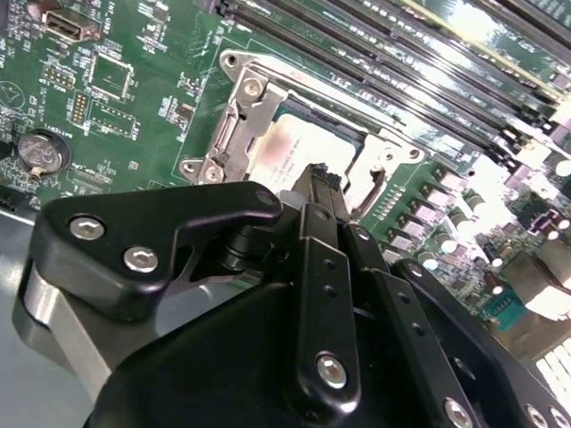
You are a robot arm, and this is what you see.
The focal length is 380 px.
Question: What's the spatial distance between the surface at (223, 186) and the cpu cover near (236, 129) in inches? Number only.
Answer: 2.5

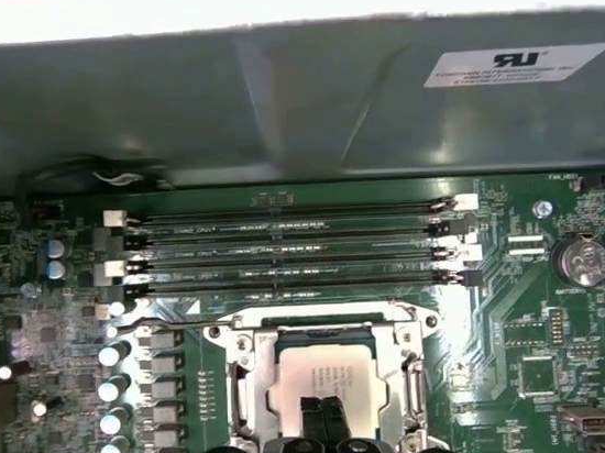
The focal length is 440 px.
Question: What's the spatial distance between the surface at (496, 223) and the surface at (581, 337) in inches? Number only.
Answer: 2.4

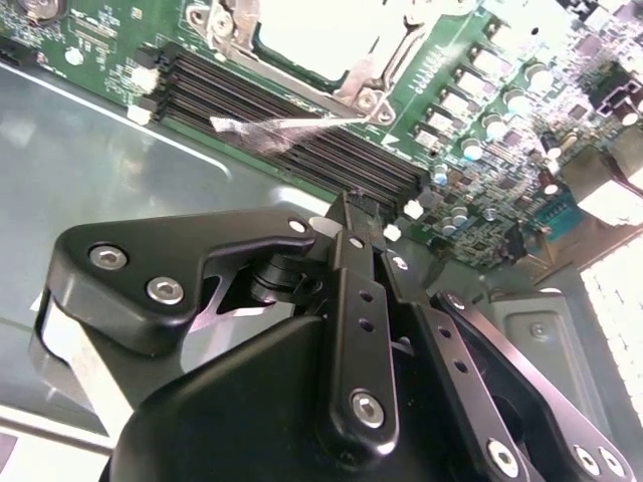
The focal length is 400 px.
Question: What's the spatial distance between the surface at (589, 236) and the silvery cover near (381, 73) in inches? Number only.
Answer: 5.1

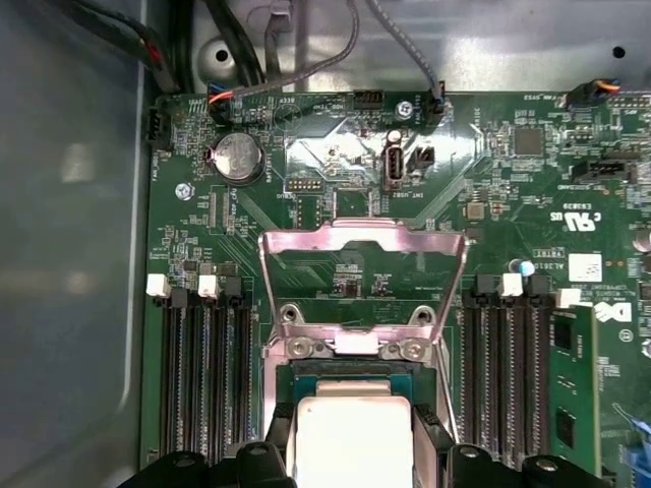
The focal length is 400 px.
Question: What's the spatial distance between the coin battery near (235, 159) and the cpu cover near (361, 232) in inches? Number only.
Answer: 3.1

